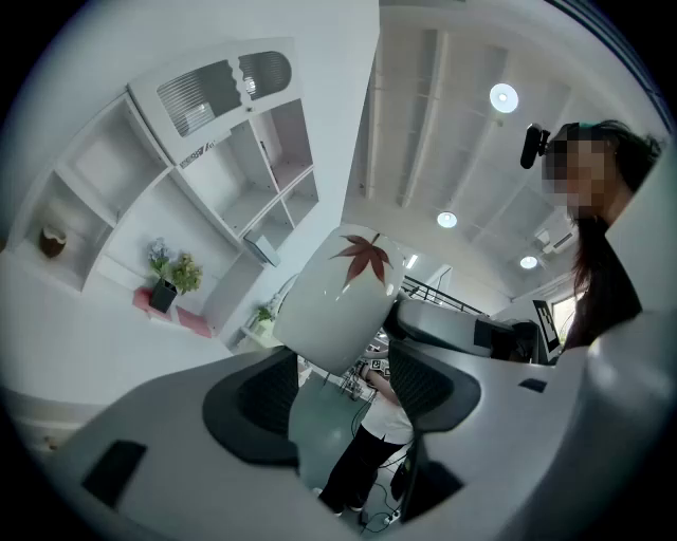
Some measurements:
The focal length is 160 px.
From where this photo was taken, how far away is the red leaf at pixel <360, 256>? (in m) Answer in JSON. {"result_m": 0.091}
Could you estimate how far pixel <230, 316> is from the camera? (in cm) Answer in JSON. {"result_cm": 79.6}
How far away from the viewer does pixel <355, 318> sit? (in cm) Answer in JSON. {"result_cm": 8.2}
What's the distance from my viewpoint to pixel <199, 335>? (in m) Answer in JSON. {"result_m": 0.629}
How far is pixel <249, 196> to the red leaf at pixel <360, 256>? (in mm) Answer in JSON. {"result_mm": 973}
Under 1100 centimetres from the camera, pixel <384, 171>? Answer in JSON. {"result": true}
